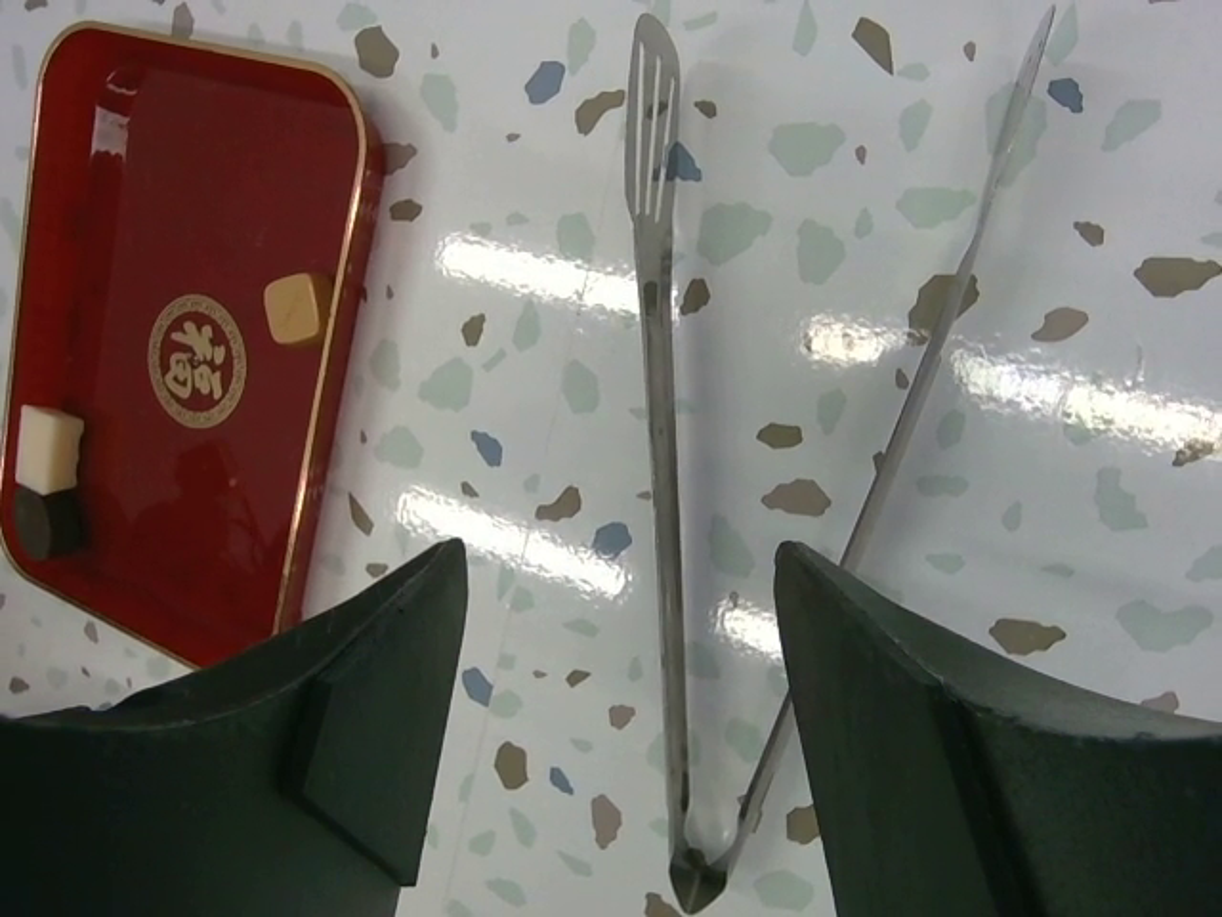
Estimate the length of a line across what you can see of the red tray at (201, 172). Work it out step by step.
Actual size: about 23.9 cm
Edges: (120, 625), (226, 50)
Size in the image = sqrt((226 - 120)^2 + (625 - 50)^2) = 585 px
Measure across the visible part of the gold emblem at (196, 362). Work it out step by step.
Actual size: about 5.5 cm
Edges: (196, 295), (196, 426)
Size in the image = 426 - 295 = 131 px
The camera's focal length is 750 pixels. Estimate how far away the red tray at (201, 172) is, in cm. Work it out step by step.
Depth = focal length * actual size / size in the image = 750 * 23.9 / 585 = 30.6 cm
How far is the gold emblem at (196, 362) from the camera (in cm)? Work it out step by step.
Depth = focal length * actual size / size in the image = 750 * 5.5 / 131 = 31.5 cm
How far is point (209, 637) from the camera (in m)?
0.321
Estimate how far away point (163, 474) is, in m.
0.327
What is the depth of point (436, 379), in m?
0.277
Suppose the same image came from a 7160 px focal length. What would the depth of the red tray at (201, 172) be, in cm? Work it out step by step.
Depth = focal length * actual size / size in the image = 7160 * 23.9 / 585 = 292.5 cm
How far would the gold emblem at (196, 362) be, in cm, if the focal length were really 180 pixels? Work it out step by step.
Depth = focal length * actual size / size in the image = 180 * 5.5 / 131 = 7.6 cm
